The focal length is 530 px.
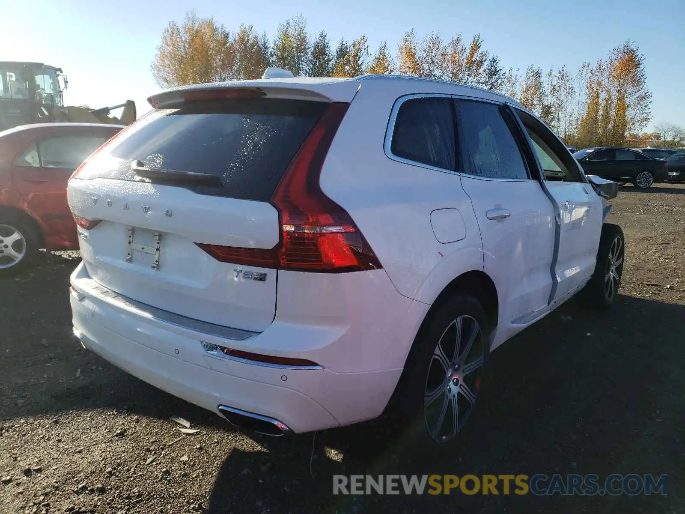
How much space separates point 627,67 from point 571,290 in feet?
138

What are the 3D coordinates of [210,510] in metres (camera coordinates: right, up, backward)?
(-0.57, -1.10, -2.32)

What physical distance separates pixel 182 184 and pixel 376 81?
39.6 inches

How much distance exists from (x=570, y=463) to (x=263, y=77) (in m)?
2.53

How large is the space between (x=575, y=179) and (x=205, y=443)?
3.32m

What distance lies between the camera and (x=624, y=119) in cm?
4053

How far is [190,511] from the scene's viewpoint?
2.31m

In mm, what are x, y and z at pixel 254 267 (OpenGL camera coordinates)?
(-330, -38, -2004)

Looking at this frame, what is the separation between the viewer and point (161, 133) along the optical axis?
2621mm

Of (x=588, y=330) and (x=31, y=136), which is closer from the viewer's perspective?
(x=588, y=330)

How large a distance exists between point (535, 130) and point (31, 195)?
4.93 metres

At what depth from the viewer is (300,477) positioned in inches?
101

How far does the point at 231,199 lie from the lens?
2037 millimetres

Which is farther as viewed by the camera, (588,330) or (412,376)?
(588,330)

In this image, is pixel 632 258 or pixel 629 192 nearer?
pixel 632 258

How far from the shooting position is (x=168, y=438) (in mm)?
2846

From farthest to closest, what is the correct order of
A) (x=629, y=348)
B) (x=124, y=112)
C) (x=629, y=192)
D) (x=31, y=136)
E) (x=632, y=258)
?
(x=629, y=192)
(x=124, y=112)
(x=632, y=258)
(x=31, y=136)
(x=629, y=348)

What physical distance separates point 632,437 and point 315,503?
1832mm

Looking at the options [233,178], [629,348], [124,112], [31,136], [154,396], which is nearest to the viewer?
[233,178]

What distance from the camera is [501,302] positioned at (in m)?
3.00

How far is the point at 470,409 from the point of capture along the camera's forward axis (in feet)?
9.48

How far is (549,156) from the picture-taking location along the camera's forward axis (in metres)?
4.14

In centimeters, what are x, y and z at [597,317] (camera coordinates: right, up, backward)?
(236, -56, -495)
